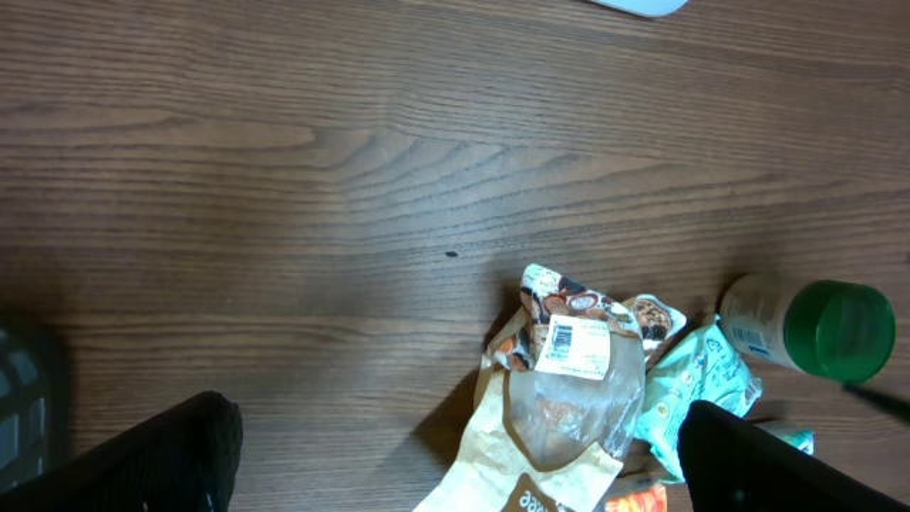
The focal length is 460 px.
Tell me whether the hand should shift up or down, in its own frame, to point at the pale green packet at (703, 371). down
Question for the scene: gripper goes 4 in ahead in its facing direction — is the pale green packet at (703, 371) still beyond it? Yes
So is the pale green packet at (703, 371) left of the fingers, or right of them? right
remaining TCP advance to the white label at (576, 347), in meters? 0.166
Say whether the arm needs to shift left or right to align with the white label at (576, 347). right
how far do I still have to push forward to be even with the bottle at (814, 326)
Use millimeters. 181
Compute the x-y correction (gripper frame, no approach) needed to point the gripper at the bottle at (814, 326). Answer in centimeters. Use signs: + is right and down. (23.6, 10.1)
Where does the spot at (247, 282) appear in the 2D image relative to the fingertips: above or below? Above
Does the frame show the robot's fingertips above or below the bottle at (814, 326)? Below
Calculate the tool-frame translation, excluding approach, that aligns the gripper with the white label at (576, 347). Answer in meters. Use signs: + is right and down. (0.076, 0.107)
